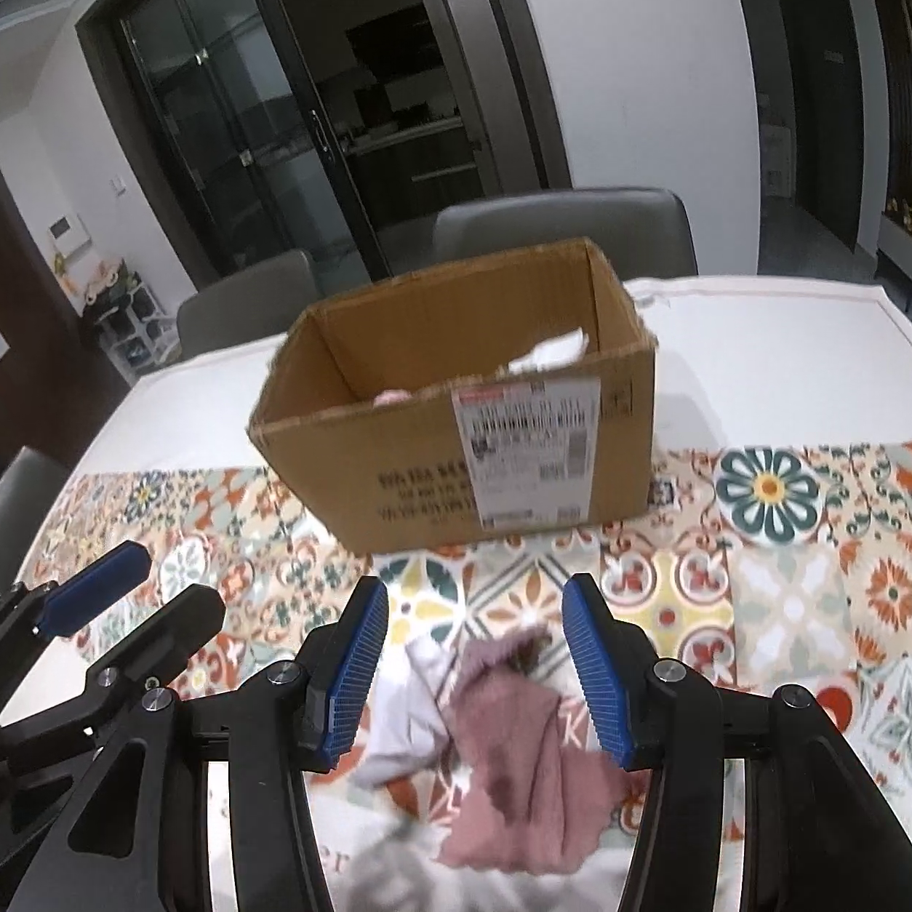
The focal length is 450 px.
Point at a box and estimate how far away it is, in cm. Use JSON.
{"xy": [468, 418], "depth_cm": 22.8}
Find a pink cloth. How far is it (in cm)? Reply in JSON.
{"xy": [526, 753], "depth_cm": 20.5}
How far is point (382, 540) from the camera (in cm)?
32.5
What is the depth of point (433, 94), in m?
2.53
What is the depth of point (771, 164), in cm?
211.2
